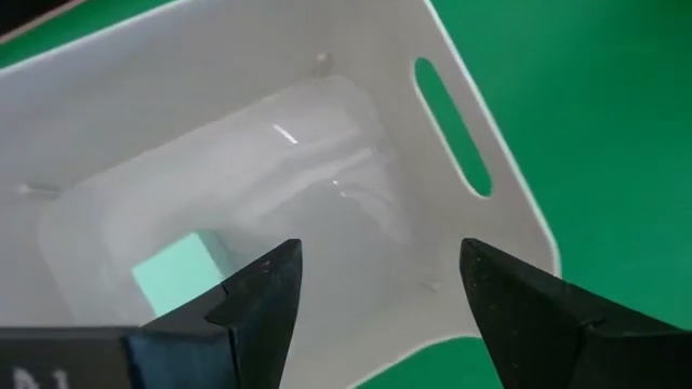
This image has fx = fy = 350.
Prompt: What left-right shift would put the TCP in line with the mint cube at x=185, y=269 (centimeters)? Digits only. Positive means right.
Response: -7.8

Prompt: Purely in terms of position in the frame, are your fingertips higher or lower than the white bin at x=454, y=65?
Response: lower

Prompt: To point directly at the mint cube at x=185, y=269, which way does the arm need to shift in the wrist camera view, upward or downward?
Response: down

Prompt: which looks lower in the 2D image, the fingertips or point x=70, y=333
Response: point x=70, y=333

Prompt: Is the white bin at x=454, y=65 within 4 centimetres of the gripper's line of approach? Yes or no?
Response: no

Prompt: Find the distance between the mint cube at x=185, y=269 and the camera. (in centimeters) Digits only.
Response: 14.5

